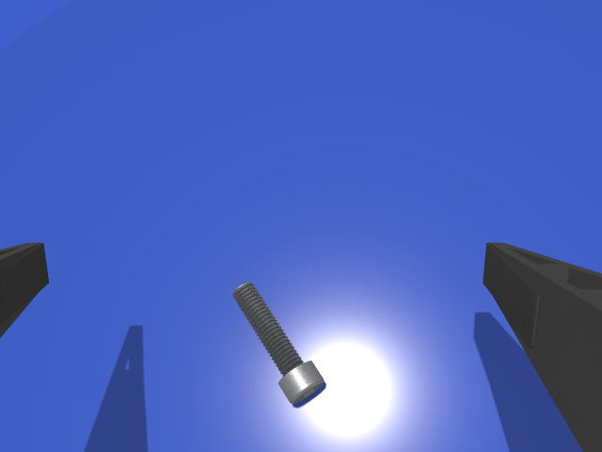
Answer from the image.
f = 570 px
Robot, how far are your fingertips from the bolt @ (278, 347) in cm?
Around 4.6 centimeters.
In this wrist-cam shot, is point (387, 270) on the left or the right side of the fingers?
Right.
Left or right: which way must the jaws travel to line up with point (167, 121)?
Left.
What would it take, sideways and vertically, for the arm to point at point (306, 295) in cm?
1.0 centimeters to the right and 2.8 centimeters down.
How far vertically does point (167, 121) sit from the gripper's forward line, in the gripper's own frame in cm?
2.3 centimeters up.
Does the TCP fall short of point (167, 121) after 4.3 centimeters along its heading?
Yes.
